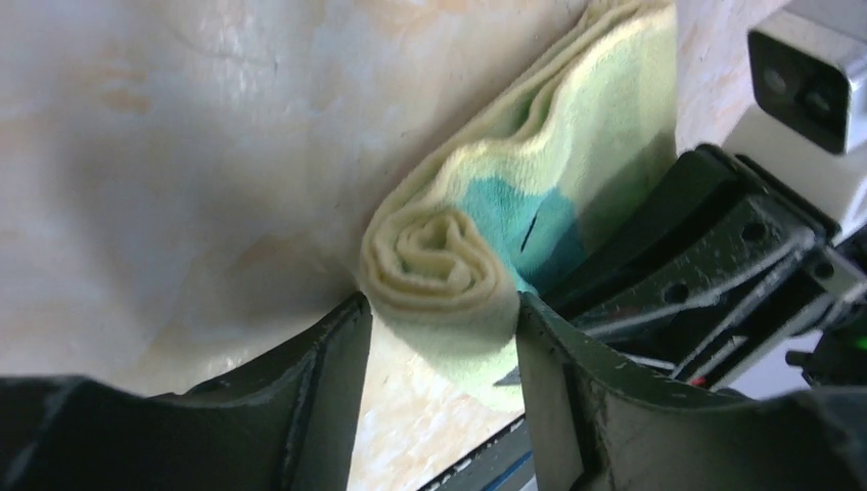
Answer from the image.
The arm's lateral step to align the jaws with the pale yellow towel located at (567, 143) is 1.9 inches to the right.
Depth-wise, along the approach, the pale yellow towel lies in front of the fingers by 2.1 inches.
